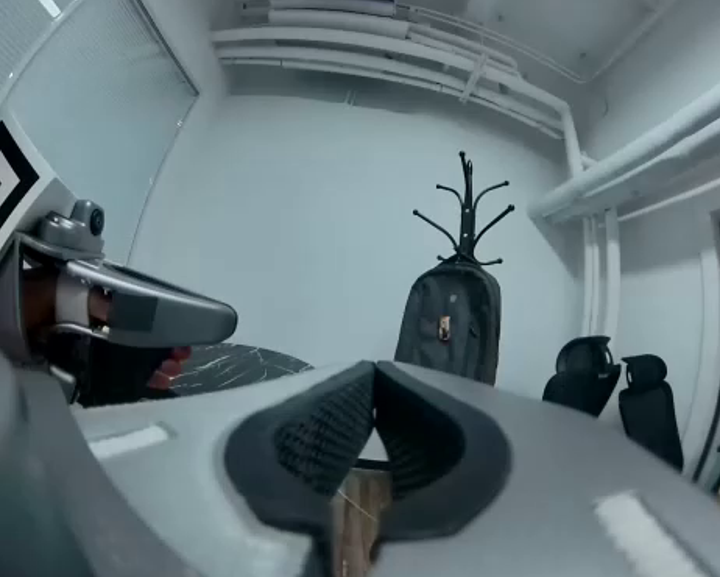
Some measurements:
How far into the scene is the backpack at [448, 325], counting from the camera?
Options: 0.33 m | 0.68 m
Answer: 0.68 m
How far is pixel [490, 69] from where the picture was taken?
Options: 2.29 m | 1.50 m | 0.99 m | 0.65 m
Answer: 0.99 m
From the viewpoint of this shot, is pixel [496, 244] under 2 m away?
Options: Yes | No
Answer: Yes
How far into the scene is pixel [524, 197], counting from the camera?
Options: 12.30 m | 1.53 m | 6.14 m | 3.06 m
Answer: 1.53 m
Give me the depth of pixel [407, 200].
Options: 0.82 m | 4.65 m | 2.61 m | 1.46 m
Answer: 1.46 m
